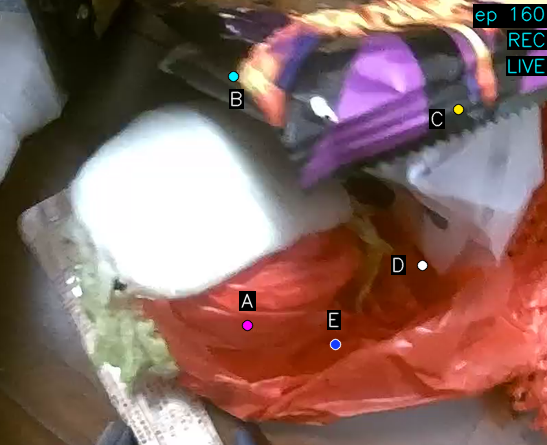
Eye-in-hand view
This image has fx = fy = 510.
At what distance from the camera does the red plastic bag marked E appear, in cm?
13.4 centimetres
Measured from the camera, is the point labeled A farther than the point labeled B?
yes
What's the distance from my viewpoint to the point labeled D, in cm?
14.2 centimetres
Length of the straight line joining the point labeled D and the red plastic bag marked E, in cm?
3.4 centimetres
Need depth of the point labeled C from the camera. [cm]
8.0 centimetres
